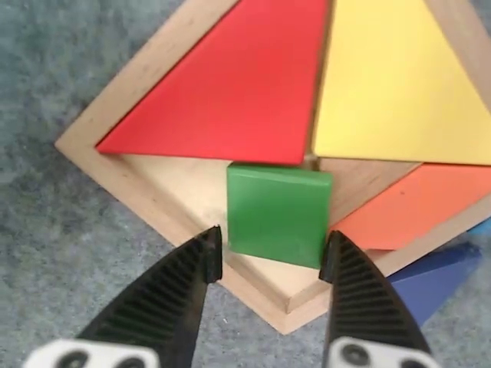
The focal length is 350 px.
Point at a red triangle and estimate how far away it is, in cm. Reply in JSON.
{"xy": [238, 85], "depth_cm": 10.3}
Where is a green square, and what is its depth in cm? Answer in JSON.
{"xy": [281, 215], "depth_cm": 11.8}
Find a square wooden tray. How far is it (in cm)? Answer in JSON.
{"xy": [153, 192], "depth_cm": 12.7}
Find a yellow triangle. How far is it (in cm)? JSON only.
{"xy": [390, 85], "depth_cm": 10.3}
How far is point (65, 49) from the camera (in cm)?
11.1
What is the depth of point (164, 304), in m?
0.088
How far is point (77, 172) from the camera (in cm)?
12.9
